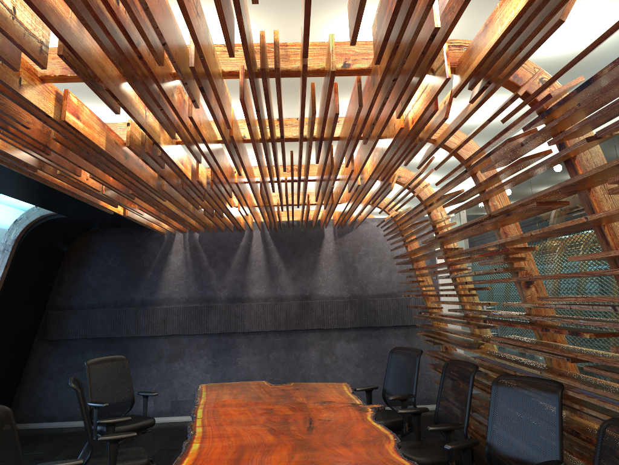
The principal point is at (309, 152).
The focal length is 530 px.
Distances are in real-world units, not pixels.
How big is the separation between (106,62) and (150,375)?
281 inches

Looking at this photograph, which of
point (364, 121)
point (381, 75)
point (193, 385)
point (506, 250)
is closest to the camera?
point (381, 75)

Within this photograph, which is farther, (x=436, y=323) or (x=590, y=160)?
(x=436, y=323)

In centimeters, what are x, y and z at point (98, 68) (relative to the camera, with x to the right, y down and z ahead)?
(-104, -41, 262)

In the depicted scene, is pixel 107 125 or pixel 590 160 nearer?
pixel 590 160

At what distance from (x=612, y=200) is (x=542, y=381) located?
1.46m

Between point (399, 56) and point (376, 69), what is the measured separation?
0.30 m

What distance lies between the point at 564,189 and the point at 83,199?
4804mm

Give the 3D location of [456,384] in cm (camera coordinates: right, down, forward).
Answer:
(127, 199, 456)

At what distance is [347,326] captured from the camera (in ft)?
28.6

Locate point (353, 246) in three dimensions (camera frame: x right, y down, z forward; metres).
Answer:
(0.76, 1.59, 9.08)

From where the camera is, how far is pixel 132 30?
7.46 ft

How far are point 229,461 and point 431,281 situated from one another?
178 inches

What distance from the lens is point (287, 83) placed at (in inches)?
176

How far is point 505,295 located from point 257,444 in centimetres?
422

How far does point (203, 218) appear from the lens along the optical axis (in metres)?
7.67

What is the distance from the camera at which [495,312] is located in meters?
4.44

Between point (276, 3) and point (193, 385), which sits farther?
point (193, 385)

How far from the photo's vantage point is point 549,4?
222 centimetres

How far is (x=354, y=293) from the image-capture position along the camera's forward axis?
8.87 m

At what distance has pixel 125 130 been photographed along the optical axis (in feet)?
14.3

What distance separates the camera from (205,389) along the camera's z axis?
243 inches

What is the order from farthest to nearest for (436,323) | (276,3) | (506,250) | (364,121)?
1. (436,323)
2. (506,250)
3. (364,121)
4. (276,3)
